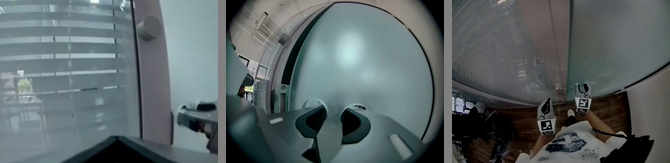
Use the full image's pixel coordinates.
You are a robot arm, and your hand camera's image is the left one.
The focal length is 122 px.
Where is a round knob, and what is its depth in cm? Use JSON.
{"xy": [149, 27], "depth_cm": 15.5}
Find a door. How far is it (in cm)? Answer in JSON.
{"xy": [197, 33], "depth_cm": 28.8}
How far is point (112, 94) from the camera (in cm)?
15.0
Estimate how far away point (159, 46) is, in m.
0.168
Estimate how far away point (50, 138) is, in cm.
12.2
